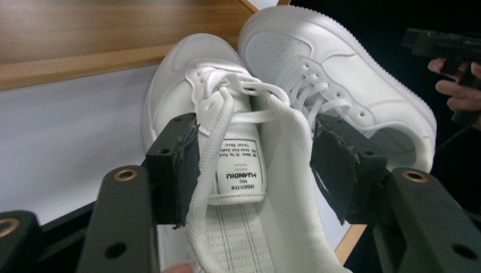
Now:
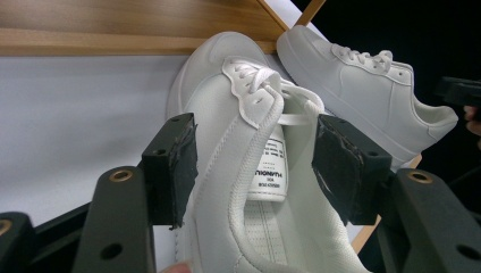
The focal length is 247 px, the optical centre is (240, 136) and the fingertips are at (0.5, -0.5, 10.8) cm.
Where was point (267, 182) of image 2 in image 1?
[240, 184]
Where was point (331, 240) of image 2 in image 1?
[309, 236]
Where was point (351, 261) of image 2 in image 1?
[325, 256]
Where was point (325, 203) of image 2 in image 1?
[299, 199]
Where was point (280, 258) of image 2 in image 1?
[264, 258]
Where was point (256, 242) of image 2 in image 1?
[238, 246]
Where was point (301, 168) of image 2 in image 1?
[276, 165]
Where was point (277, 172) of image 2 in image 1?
[250, 172]
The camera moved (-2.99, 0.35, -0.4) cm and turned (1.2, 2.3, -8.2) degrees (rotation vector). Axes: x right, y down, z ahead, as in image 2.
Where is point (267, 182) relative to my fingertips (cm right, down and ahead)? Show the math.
Same point in image 1: (240, 184)
Lens distortion: small
Without the rotation = (240, 184) rotated by (-1.2, -2.3, 8.2) degrees = (223, 188)
Parallax in x = 223 − 267 = -44 px
Pixels from centre = 223 − 240 = -17 px
Depth = (focal length × move right − pixels from centre × move ahead) / parallax = (247 × (-2.99) − (-17) × (-0.4)) / (-44) = (-738.53 − 6.8) / (-44) = -745.33 / (-44) = 16.9 cm
Right of the camera = (x − centre x) × depth / focal length = (267 − 240) × 16.9 / 247 = 1.8 cm
Down from the camera = (y − centre y) × depth / focal length = (182 − 136) × 16.9 / 247 = 3.1 cm
Offset = (right, down, depth) − fingertips = (1.8, 3.1, 16.9) − (0.5, -0.5, 10.8) = (1.3, 3.6, 6.1) cm
Would the fingertips close on that exact spot? no
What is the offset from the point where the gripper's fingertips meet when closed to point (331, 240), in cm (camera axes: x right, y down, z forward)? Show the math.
Same point in image 1: (309, 236)
Lens distortion: small
Without the rotation = (309, 236) rotated by (-1.2, -2.3, 8.2) degrees = (284, 249)
Parallax in x = 284 − 331 = -47 px
Pixels from centre = 284 − 240 = 44 px
Depth = (focal length × move right − pixels from centre × move ahead) / parallax = (247 × (-2.99) − 44 × (-0.4)) / (-47) = (-738.53 − (-17.6)) / (-47) = -720.93 / (-47) = 15.3 cm
Right of the camera = (x − centre x) × depth / focal length = (331 − 240) × 15.3 / 247 = 5.6 cm
Down from the camera = (y − centre y) × depth / focal length = (240 − 136) × 15.3 / 247 = 6.4 cm
Offset = (right, down, depth) − fingertips = (5.6, 6.4, 15.3) − (0.5, -0.5, 10.8) = (5.1, 6.9, 4.5) cm
Would the fingertips close on that exact spot? no
